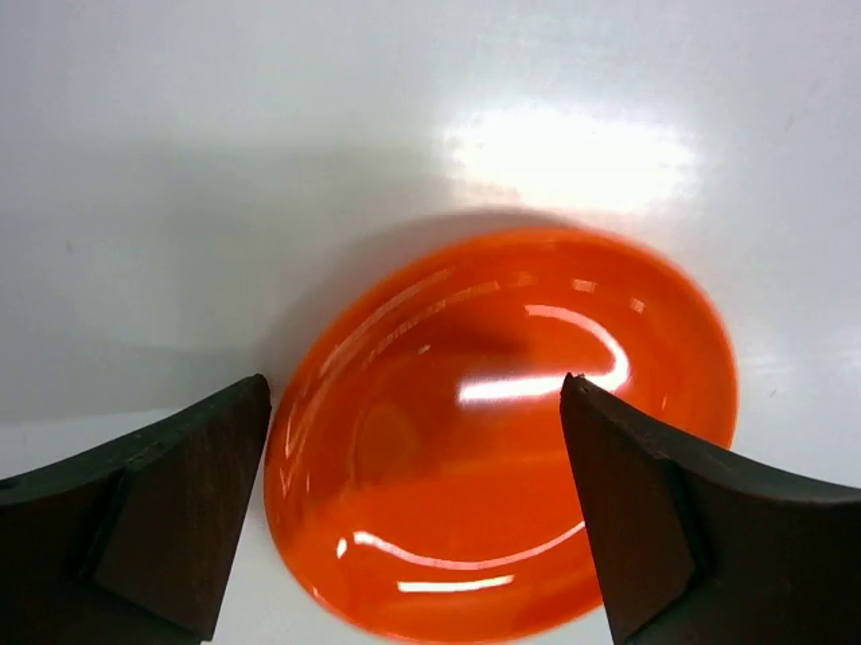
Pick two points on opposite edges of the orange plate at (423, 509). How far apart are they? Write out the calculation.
True span ≈ 14.7 cm
Opposite edges: (342, 614), (640, 249)
Apparent span = √((640 − 342)² + (614 − 249)²) = 471 px
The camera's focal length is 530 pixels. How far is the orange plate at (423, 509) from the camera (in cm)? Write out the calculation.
Depth = focal length × true span / apparent span = 530 × 14.7 / 471 = 16.5 cm
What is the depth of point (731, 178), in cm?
15.8
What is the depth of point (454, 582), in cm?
18.1
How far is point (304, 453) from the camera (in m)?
0.152
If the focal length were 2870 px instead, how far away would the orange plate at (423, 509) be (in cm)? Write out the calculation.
Depth = focal length × true span / apparent span = 2870 × 14.7 / 471 = 89.6 cm
